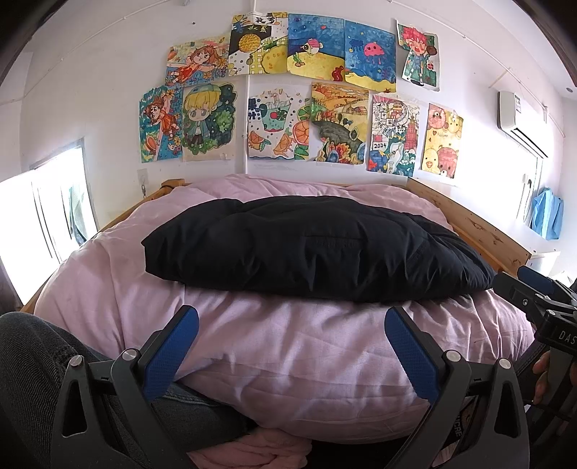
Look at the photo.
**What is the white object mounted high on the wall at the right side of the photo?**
An air conditioner

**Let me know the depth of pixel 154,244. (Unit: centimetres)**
18.3 cm

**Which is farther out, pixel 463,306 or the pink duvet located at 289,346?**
Pixel 463,306

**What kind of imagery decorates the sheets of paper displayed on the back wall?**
Colourful cartoon-style drawings

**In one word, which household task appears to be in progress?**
Bedmaking

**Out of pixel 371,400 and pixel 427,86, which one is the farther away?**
Pixel 427,86

